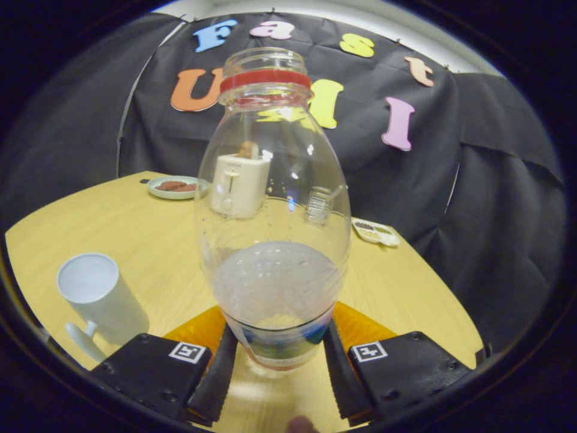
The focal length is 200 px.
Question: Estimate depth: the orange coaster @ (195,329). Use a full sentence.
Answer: In this image, the depth of the orange coaster @ (195,329) is roughly 8.4 cm.

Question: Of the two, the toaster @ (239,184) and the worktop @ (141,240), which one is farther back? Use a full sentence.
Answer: Depth comparison of the toaster @ (239,184) and the worktop @ (141,240): the farther is the worktop.

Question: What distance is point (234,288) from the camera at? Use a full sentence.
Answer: In camera coordinates, point (234,288) has a depth of 7.1 cm.

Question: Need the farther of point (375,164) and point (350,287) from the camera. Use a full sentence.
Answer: Of point (375,164) and point (350,287), the more remote from the camera is point (375,164).

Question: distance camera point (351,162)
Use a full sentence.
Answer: The camera depth at point (351,162) is 75.1 cm.

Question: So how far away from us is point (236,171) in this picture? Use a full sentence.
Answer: Along the camera's viewing axis, point (236,171) is 6.1 cm out.

